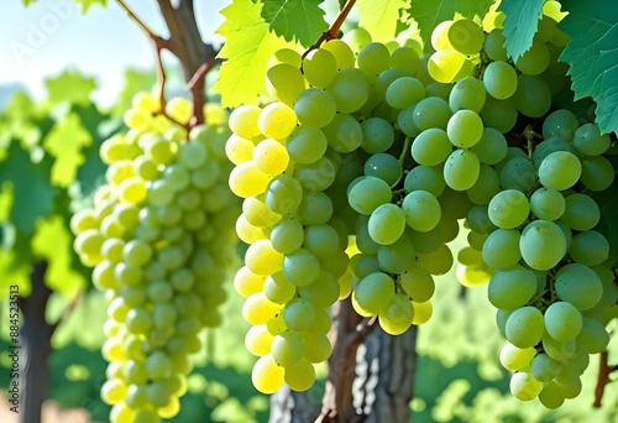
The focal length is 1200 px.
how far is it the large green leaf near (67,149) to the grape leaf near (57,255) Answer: About 0.6 ft.
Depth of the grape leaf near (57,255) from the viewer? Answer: About 5.1 ft.
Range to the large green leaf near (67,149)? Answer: About 4.8 ft.
